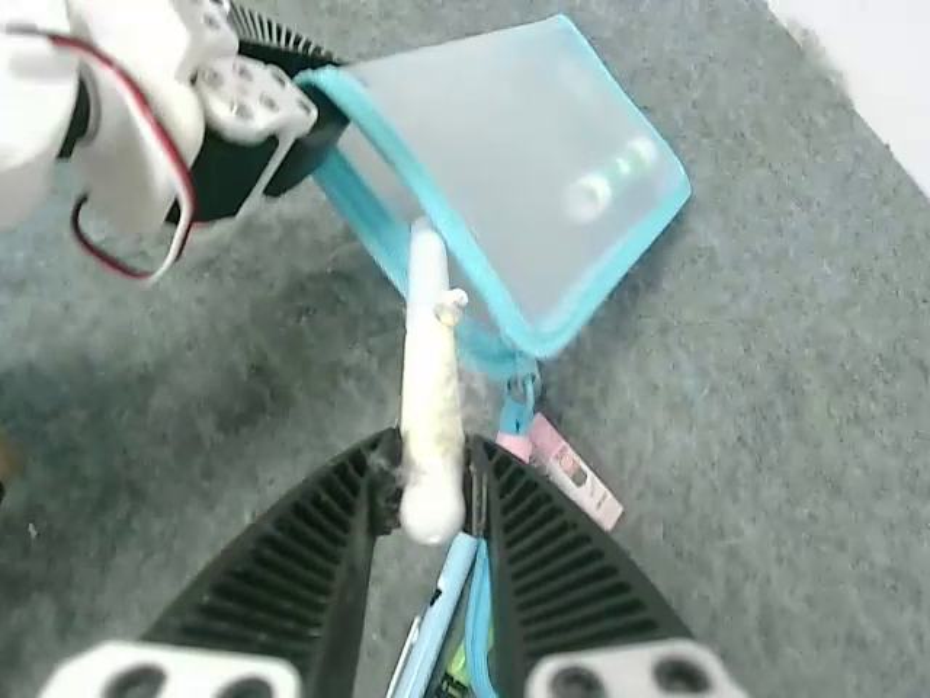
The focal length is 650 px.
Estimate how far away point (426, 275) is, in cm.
19.0
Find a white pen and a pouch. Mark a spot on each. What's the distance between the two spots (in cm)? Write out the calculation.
White pen: at (430, 423), depth ≈ 13.8 cm
Pouch: at (509, 162), depth ≈ 27.3 cm
Difference across the image ≈ 9.7 cm
Depth difference = 27.3 - 13.8 = 13.5 cm
Distance = √(difference across the image² + depth difference²) = √(9.7² + 13.5²) = 16.6 cm
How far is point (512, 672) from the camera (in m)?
0.082
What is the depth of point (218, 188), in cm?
20.0
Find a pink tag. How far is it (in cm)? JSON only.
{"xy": [565, 467], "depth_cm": 30.0}
